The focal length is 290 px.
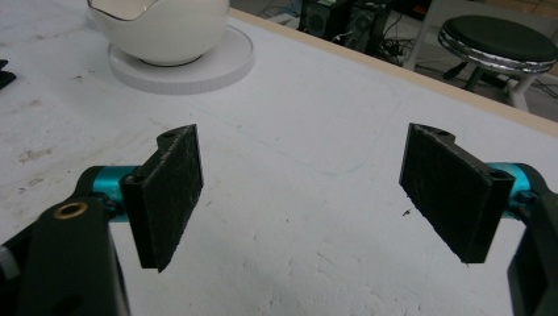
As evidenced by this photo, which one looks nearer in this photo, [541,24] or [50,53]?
[50,53]

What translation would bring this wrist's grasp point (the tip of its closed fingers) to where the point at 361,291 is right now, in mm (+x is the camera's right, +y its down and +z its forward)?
(41, 74, 58)

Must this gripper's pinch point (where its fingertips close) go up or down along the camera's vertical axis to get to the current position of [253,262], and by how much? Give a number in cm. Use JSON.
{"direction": "down", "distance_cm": 5.9}

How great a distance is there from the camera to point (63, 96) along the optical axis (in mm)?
278

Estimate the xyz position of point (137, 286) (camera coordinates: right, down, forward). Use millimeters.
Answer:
(-81, 74, 163)

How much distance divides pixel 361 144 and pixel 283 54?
180 millimetres

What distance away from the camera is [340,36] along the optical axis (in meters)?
1.58

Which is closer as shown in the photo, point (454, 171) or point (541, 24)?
point (454, 171)

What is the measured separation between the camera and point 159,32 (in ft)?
0.84

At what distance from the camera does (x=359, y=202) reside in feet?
0.71

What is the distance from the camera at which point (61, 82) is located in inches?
11.57

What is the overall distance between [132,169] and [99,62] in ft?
1.03

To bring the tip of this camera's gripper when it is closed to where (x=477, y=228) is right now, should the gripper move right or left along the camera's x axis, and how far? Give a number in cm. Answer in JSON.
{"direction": "right", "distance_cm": 4.5}

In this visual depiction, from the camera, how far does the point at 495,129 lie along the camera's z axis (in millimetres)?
298

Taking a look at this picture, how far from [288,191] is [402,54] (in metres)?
1.91

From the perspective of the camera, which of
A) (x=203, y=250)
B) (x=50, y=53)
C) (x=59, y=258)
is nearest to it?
(x=59, y=258)

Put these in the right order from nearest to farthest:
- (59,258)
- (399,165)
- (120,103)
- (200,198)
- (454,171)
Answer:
(59,258) < (454,171) < (200,198) < (399,165) < (120,103)

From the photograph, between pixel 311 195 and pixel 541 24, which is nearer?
pixel 311 195

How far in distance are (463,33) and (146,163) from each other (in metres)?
0.99

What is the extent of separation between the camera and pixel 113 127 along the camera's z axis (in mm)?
253

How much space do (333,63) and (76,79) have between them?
29.5 centimetres

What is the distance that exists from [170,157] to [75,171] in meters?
0.18

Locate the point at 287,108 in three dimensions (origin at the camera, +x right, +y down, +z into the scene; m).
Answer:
(0.009, -0.050, 0.293)

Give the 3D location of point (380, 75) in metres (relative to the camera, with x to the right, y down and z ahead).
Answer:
(0.128, -0.103, 0.358)

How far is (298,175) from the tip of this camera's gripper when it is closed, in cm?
11.9

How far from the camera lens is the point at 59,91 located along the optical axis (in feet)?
0.93

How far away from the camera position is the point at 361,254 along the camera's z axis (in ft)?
0.61
